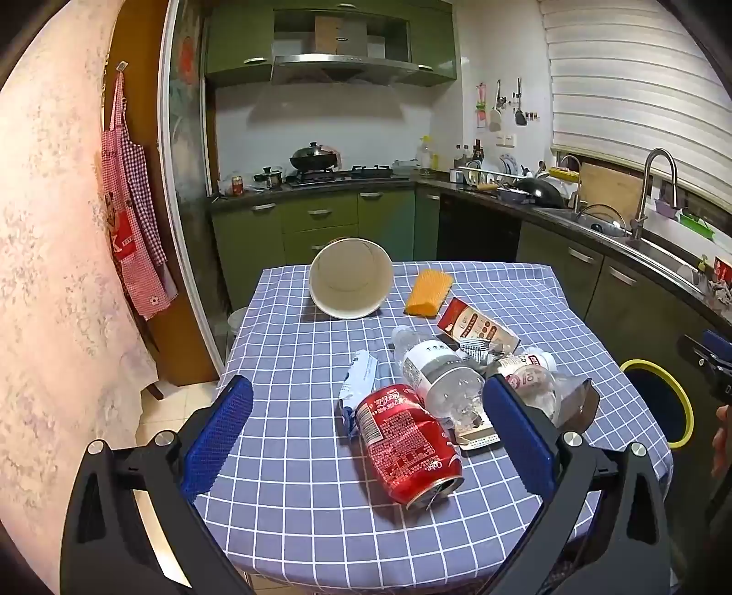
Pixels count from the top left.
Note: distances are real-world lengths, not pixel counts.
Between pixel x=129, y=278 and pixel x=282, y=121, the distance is 151 cm.
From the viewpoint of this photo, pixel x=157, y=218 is 81 cm away.
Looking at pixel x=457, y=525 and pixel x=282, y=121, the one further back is pixel x=282, y=121.
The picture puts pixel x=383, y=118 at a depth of 189 cm.
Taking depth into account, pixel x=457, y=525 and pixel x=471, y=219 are 134 cm apart.
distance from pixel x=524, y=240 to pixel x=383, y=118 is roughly 157 cm
